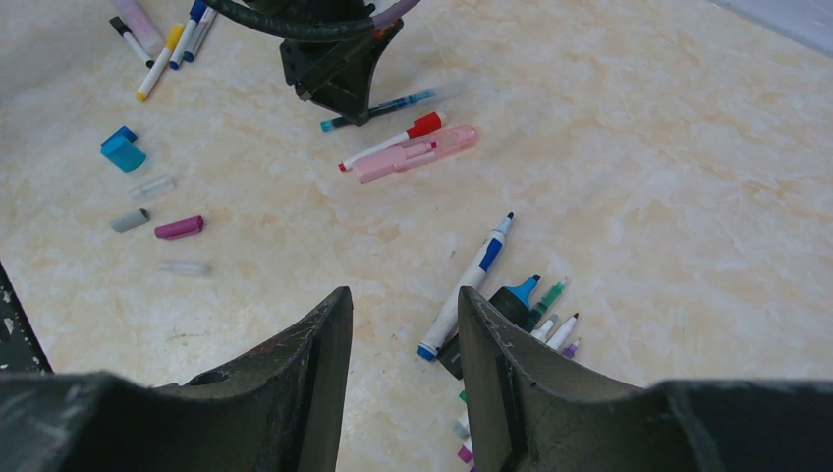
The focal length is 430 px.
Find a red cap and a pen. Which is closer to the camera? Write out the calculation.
Red cap: pixel (429, 123), depth ≈ 40.1 cm
Pen: pixel (443, 324), depth ≈ 31.5 cm
Compare the depths: 31.5 < 40.1
Closer to the camera: pen
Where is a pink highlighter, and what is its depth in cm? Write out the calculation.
Pixel: (417, 151)
Edge pixels: (354, 172), (478, 132)
Size in pixels = √((478 − 354)² + (172 − 132)²) = 130 px
Actual size ≈ 11.8 cm
Distance from the camera = focal length × actual size / size in pixels = 430 × 11.8 / 130 = 39.0 cm
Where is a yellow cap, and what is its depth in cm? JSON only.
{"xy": [175, 33], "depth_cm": 49.1}
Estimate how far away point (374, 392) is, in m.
0.312
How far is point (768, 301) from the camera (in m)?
0.315
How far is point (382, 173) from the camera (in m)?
0.389
